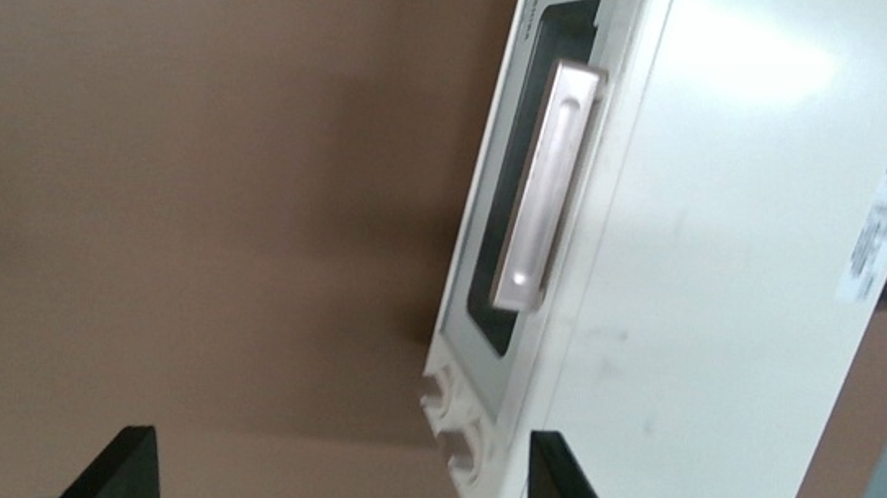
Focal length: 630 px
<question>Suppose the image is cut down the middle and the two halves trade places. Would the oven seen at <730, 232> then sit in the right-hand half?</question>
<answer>no</answer>
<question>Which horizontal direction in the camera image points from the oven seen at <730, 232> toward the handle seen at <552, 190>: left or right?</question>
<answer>left</answer>
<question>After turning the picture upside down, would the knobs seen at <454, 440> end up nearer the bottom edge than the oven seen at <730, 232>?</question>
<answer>no</answer>
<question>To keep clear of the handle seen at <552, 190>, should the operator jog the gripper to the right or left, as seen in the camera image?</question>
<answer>left</answer>
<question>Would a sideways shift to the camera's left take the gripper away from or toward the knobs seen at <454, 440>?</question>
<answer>away from</answer>
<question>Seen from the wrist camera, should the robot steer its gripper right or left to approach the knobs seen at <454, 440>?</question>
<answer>right</answer>
